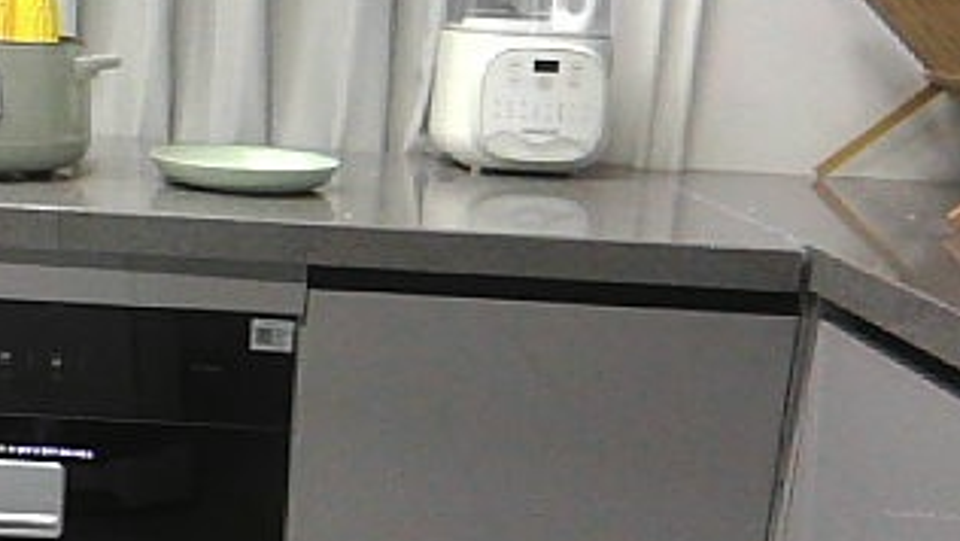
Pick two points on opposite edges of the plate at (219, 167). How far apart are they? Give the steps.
True span: about 17.6 cm
Edges: (155, 163), (331, 174)
Apparent span = sqrt((331 - 155)^2 + (174 - 163)^2) = 176 px
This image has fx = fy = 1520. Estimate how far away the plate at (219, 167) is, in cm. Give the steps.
Depth = focal length * true span / apparent span = 1520 * 17.6 / 176 = 152.0 cm
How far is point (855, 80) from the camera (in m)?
1.988
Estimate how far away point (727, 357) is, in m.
1.414
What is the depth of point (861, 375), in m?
1.284
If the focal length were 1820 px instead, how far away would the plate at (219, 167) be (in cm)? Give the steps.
Depth = focal length * true span / apparent span = 1820 * 17.6 / 176 = 182.0 cm
